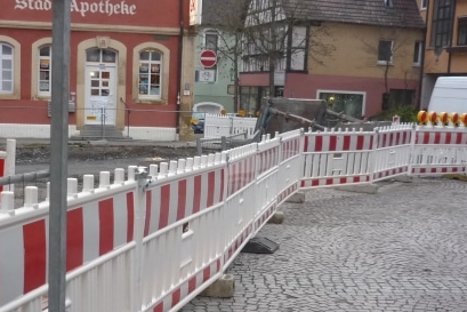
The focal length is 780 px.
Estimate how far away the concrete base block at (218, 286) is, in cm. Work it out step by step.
Edges: (200, 294), (234, 294)
Physical size ~ 29.8 cm
Size in the image = 234 - 200 = 34 px
Distance from the camera = focal length * physical size / size in the image = 780 * 29.8 / 34 = 683.6 cm
